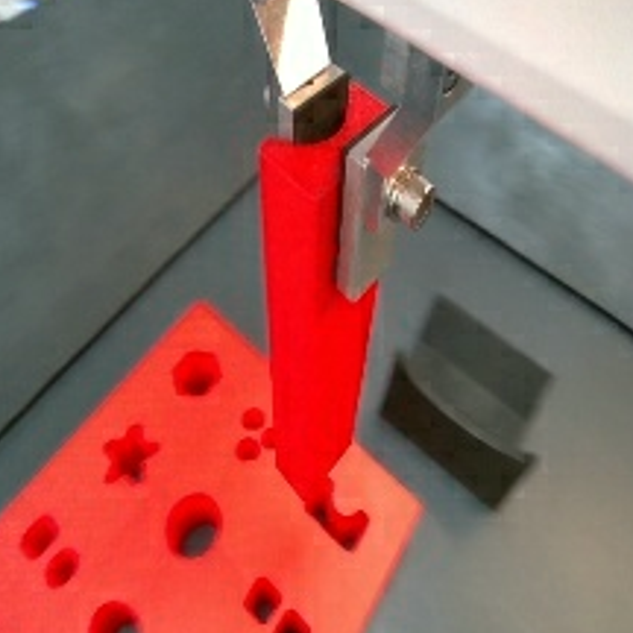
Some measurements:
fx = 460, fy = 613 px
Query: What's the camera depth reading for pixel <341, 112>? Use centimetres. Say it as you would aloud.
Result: Fourteen centimetres
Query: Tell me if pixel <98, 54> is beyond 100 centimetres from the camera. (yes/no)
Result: No
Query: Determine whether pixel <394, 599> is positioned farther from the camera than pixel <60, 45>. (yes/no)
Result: No
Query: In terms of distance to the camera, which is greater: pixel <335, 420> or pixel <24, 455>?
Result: Pixel <24, 455>
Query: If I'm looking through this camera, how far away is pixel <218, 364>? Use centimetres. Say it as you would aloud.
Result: Thirty-eight centimetres
